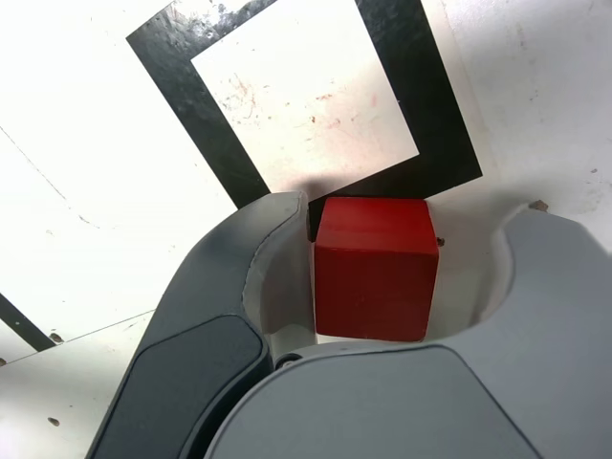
Q: Guess how far the red cube at pixel (375, 273) is from the lens. Give it in cm.
A: around 12.1 centimeters
Q: Not the pixel distance, the real one: how far is the red cube at pixel (375, 273) from the spot at pixel (104, 124) (cm)?
A: around 12.8 centimeters
Q: What distance separates the spot at pixel (164, 361) from the camera (cm)?
A: around 6.8 centimeters
Q: Find the depth of the spot at pixel (104, 124). Give it in cm.
A: around 15.7 centimeters
